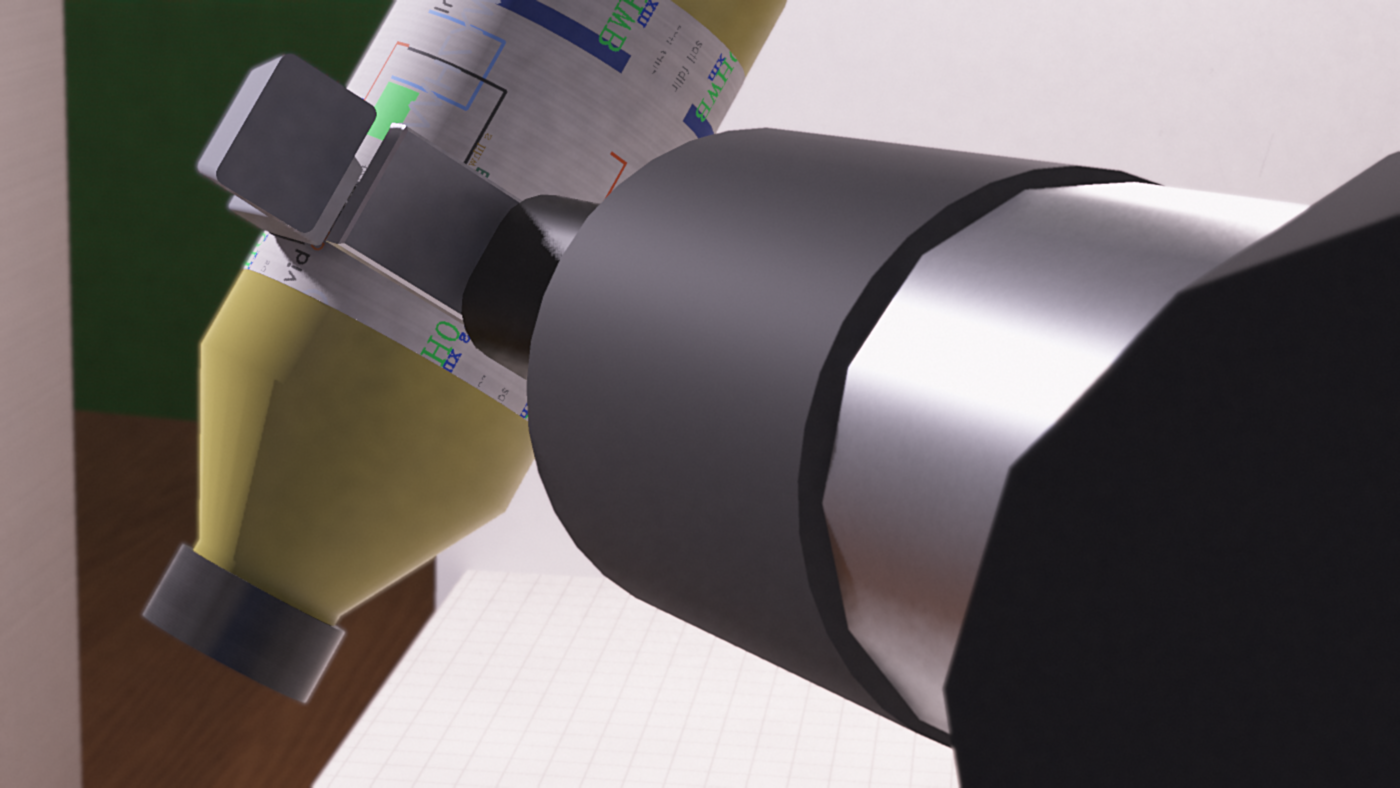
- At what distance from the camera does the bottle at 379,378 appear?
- ~0.41 meters.
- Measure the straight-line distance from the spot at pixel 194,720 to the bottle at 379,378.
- ~2.47 meters.
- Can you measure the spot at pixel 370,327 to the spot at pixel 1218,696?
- ~0.24 meters.
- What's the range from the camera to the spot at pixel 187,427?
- ~4.08 meters.
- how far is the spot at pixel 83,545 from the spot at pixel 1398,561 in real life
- ~3.36 meters.
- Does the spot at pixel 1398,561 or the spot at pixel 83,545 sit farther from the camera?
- The spot at pixel 83,545.
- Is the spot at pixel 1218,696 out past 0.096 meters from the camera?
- Yes.
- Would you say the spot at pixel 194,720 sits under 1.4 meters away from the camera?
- No.
